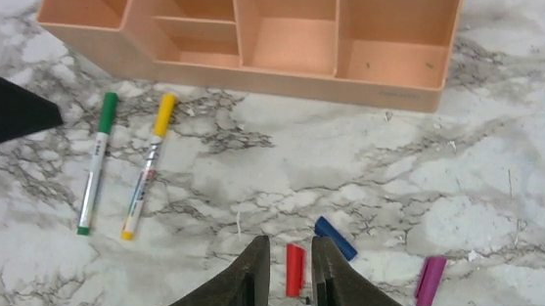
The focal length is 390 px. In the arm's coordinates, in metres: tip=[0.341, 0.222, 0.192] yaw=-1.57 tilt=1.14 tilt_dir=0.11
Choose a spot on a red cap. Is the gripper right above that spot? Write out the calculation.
Red cap: at (295, 253)
Spot straight below the gripper: (344, 269)
Gap right in the image ≈ -0.039 m
Gap up in the image ≈ 0.013 m
Image right, in the arm's axes = (cos(yaw), sin(yaw)) = (cos(-1.57), sin(-1.57)) = (0.001, -1.000)
Image up, in the arm's axes = (-sin(yaw), cos(yaw)) = (1.000, 0.001)
Move = gap right × image right + gap up × image up = -0.039 × (0.001, -1.000) + 0.013 × (1.000, 0.001) = (0.013, 0.039) m
New position = tip + move = (0.341, 0.222) + (0.013, 0.039) = (0.354, 0.261) m
Length of the move = √(0.013² + 0.039²) = 0.041 m
Lined up (within 0.02 m)? 0.041 ≥ 0.02, so no
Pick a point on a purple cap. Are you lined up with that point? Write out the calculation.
Purple cap: at (431, 272)
Spot straight below the gripper: (344, 269)
Gap right in the image ≈ 0.067 m
Gap up in the image ≈ -0.004 m
Image right, in the arm's axes = (cos(yaw), sin(yaw)) = (cos(-1.57), sin(-1.57)) = (0.001, -1.000)
Image up, in the arm's axes = (-sin(yaw), cos(yaw)) = (1.000, 0.001)
Move = gap right × image right + gap up × image up = 0.067 × (0.001, -1.000) + (-0.004) × (1.000, 0.001) = (-0.004, -0.067) m
New position = tip + move = (0.341, 0.222) + (-0.004, -0.067) = (0.337, 0.155) m
Length of the move = √((-0.004)² + (-0.067)²) = 0.067 m
Lined up (within 0.02 m)? 0.067 ≥ 0.02, so no
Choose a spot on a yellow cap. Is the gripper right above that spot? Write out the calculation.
Yellow cap: at (168, 101)
Spot straight below the gripper: (344, 269)
Gap right in the image ≈ -0.159 m
Gap up in the image ≈ 0.157 m
Image right, in the arm's axes = (cos(yaw), sin(yaw)) = (cos(-1.57), sin(-1.57)) = (0.001, -1.000)
Image up, in the arm's axes = (-sin(yaw), cos(yaw)) = (1.000, 0.001)
Move = gap right × image right + gap up × image up = -0.159 × (0.001, -1.000) + 0.157 × (1.000, 0.001) = (0.157, 0.159) m
New position = tip + move = (0.341, 0.222) + (0.157, 0.159) = (0.498, 0.381) m
Length of the move = √(0.157² + 0.159²) = 0.223 m
Lined up (within 0.02 m)? 0.223 ≥ 0.02, so no
